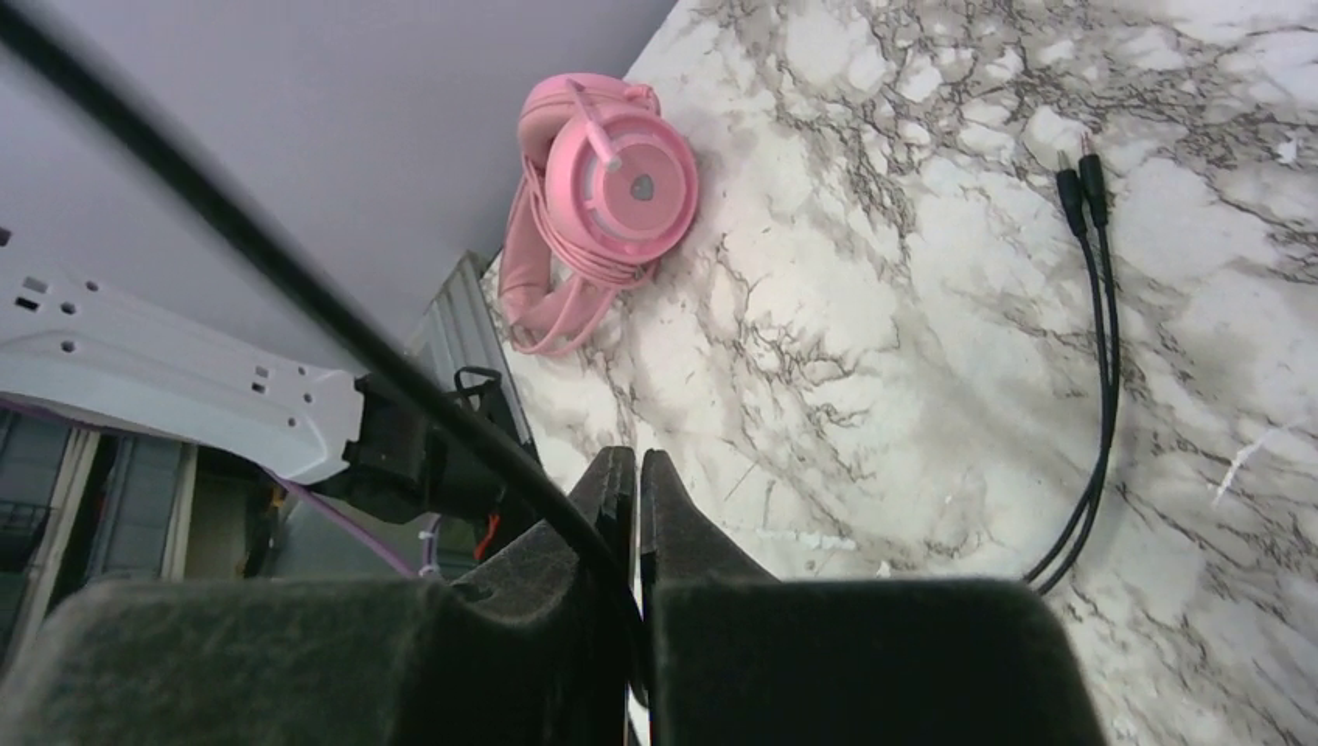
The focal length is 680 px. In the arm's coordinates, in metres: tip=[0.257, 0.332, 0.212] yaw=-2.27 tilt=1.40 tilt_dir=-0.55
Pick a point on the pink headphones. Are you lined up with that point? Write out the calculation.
Pink headphones: pixel (602, 216)
Going straight down, the gripper lands at: (974, 578)
Gap right in the image ≈ -0.155 m
Gap up in the image ≈ 0.234 m
Image right, in the arm's axes = (cos(yaw), sin(yaw)) = (cos(-2.27), sin(-2.27)) = (-0.644, -0.765)
Image up, in the arm's axes = (-sin(yaw), cos(yaw)) = (0.765, -0.644)
Move = gap right × image right + gap up × image up = -0.155 × (-0.644, -0.765) + 0.234 × (0.765, -0.644) = (0.279, -0.032) m
Target = tip + move = (0.257, 0.332) + (0.279, -0.032) = (0.536, 0.300) m
Length of the move = √(0.279² + (-0.032)²) = 0.281 m
Lined up (within 0.02 m)? 0.281 ≥ 0.02, so no
